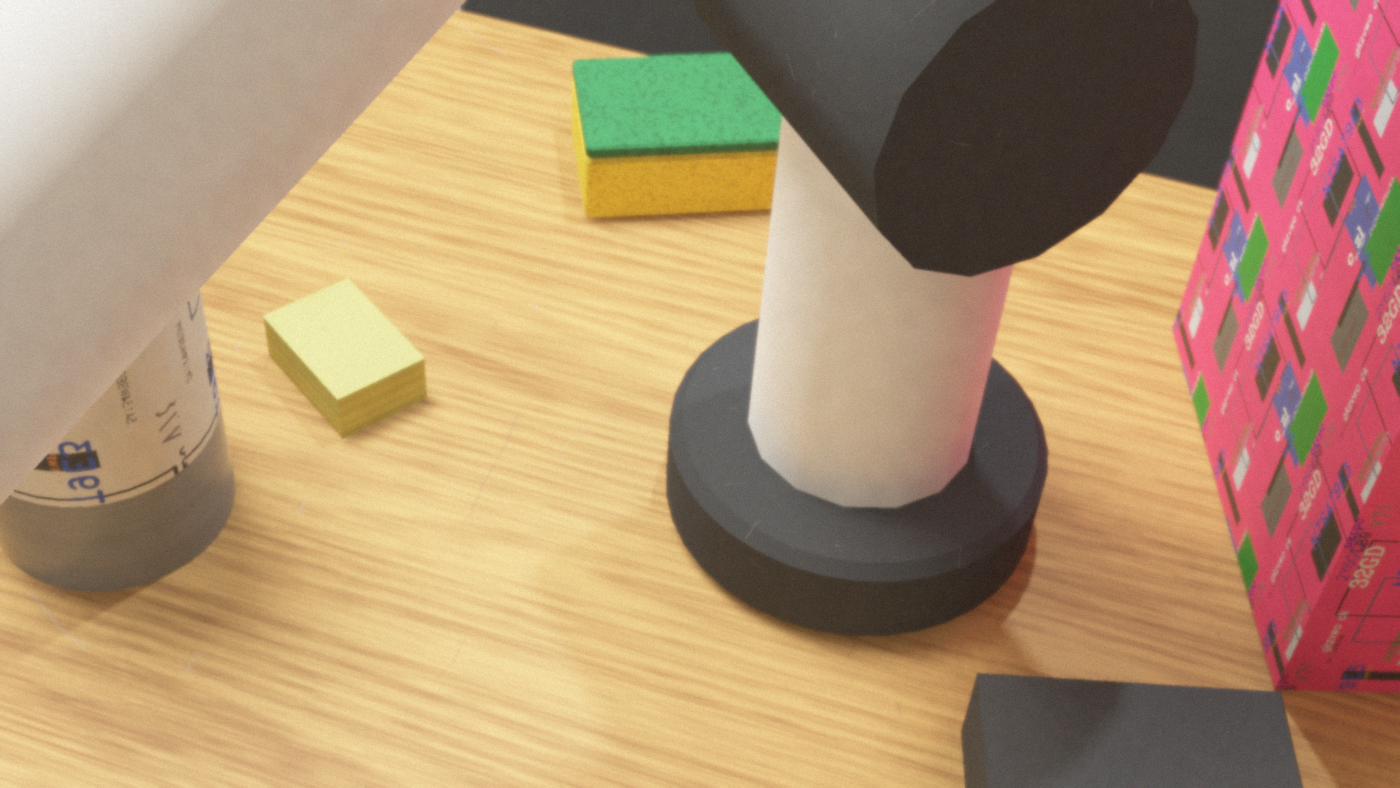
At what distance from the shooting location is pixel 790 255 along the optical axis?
512 millimetres

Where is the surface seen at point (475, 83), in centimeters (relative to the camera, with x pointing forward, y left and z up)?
(76.2, 9.4, 13.0)

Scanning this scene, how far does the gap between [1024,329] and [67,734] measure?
35.9 cm

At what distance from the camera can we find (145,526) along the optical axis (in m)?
0.552

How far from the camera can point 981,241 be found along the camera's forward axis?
18.34 inches

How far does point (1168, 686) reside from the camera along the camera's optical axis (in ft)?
1.720

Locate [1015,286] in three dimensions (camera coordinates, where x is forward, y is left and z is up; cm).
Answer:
(69.1, -12.0, 4.1)

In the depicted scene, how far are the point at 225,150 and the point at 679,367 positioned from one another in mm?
410

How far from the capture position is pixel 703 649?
56.3 cm

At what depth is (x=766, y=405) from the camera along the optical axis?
1.832ft

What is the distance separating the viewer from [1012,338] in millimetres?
671

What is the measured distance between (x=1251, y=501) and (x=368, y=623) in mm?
285

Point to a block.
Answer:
(345, 358)

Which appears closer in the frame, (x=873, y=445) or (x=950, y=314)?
(x=950, y=314)

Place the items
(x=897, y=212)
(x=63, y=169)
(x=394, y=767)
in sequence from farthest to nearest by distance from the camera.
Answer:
(x=394, y=767)
(x=897, y=212)
(x=63, y=169)

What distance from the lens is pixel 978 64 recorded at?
42.1 centimetres

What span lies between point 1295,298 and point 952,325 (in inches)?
4.74

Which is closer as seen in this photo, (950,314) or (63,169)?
(63,169)
